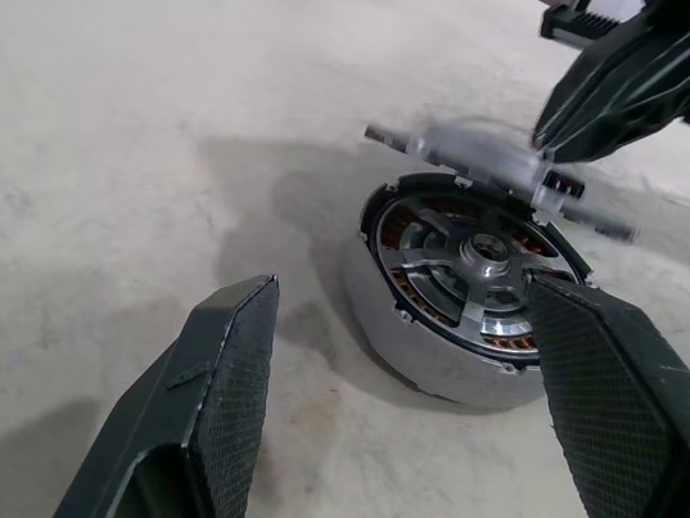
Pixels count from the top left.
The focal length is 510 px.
What's the depth to the point at (28, 396)? 4.9 in
From this vantage point, how far off is the motor housing at (469, 279)? 5.9 in
Tell me how far it is between the point at (591, 21) and the motor housing at (469, 279). 4.3 in
What depth does the camera see the point at (591, 21) at? 6.9 in
Find the distance between the point at (657, 424) and the camera. 2.4 in
